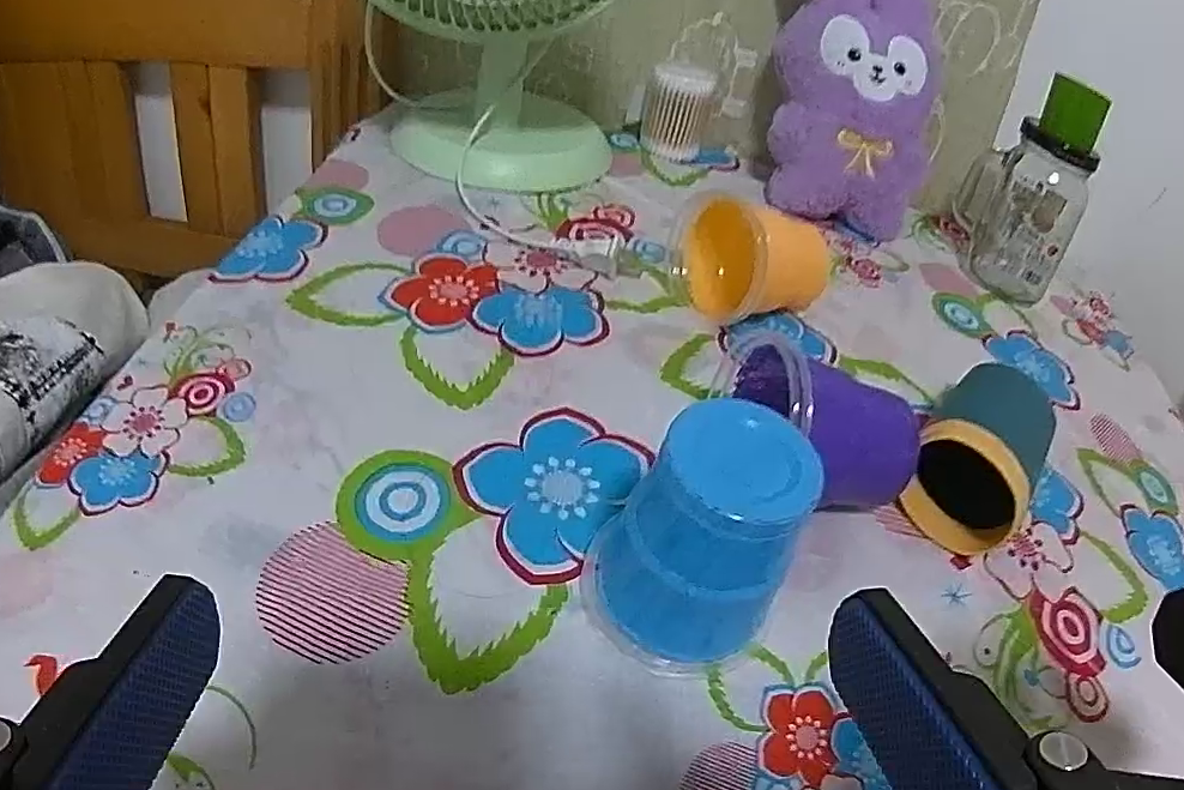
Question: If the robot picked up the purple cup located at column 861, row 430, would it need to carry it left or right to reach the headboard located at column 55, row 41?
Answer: left

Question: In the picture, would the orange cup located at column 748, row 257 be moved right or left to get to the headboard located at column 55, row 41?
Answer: left

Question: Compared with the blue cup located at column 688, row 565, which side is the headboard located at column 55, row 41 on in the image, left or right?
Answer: left

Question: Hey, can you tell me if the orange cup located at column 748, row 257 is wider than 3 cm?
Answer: Yes

